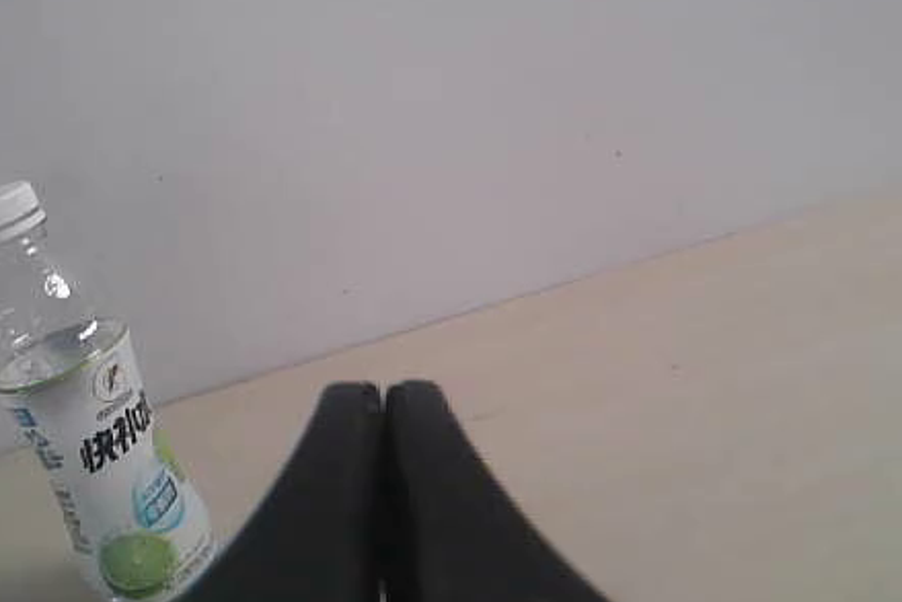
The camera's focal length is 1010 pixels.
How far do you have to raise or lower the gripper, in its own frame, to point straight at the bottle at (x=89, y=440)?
204 mm down
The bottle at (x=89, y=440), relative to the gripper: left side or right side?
left
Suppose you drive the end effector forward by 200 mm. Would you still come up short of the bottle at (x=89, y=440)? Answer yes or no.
yes
